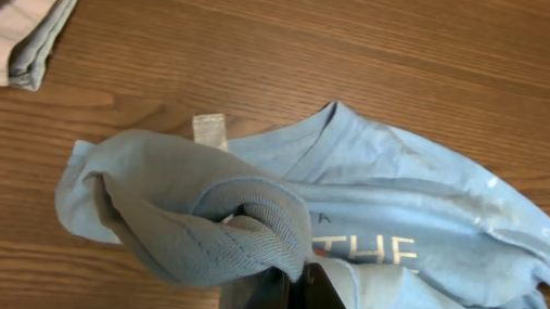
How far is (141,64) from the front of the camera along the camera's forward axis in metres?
0.298

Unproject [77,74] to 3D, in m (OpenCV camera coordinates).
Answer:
(-0.156, -0.064, 0.288)

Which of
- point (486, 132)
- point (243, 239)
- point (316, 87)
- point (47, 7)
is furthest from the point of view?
point (486, 132)

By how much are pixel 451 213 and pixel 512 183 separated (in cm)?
9.3

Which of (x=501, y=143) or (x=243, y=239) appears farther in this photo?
(x=501, y=143)

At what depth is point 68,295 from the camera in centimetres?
27.6

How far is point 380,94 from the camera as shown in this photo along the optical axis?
0.334 meters

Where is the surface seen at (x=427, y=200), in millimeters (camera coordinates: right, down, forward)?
(143, 43, 321)

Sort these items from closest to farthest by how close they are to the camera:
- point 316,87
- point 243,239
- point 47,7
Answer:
1. point 243,239
2. point 47,7
3. point 316,87

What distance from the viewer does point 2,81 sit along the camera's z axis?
0.806 feet

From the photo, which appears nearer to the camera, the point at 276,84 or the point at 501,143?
the point at 276,84

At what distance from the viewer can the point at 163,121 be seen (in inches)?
11.73

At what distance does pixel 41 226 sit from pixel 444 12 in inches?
16.29

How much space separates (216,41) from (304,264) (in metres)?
0.260

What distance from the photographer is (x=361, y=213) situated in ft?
1.038

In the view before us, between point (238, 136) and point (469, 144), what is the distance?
23.5 centimetres

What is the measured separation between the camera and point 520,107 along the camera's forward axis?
1.192ft

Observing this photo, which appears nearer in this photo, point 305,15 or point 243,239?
point 243,239

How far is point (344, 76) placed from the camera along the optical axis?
329 millimetres

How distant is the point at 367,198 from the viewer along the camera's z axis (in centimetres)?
31.5

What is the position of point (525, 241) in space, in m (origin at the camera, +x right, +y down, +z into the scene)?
(0.245, 0.085, 0.326)

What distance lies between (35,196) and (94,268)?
0.230 ft

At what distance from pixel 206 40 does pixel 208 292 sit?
212 mm
